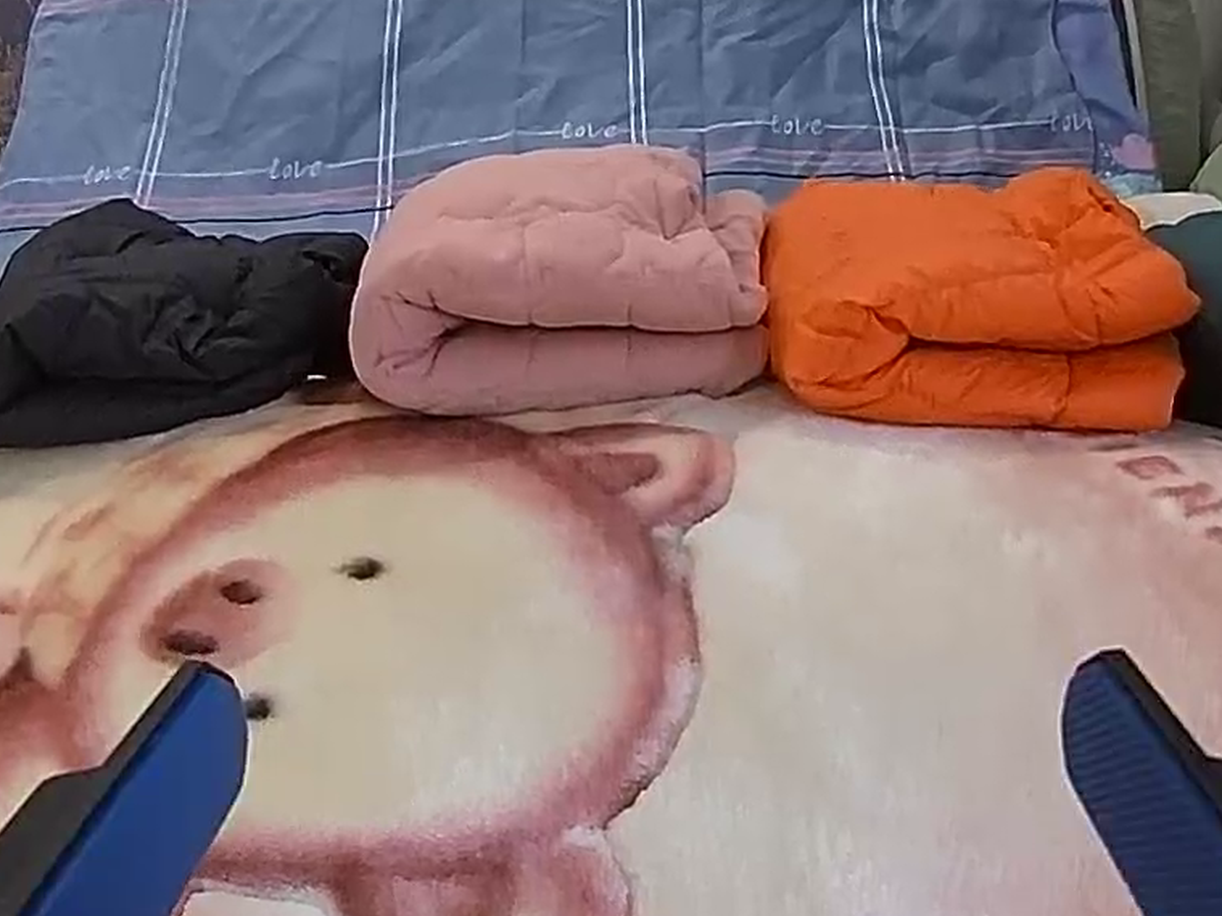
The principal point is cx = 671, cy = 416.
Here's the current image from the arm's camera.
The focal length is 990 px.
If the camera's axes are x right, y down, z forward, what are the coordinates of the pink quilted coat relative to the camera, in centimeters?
-5.1, -4.9, 46.5

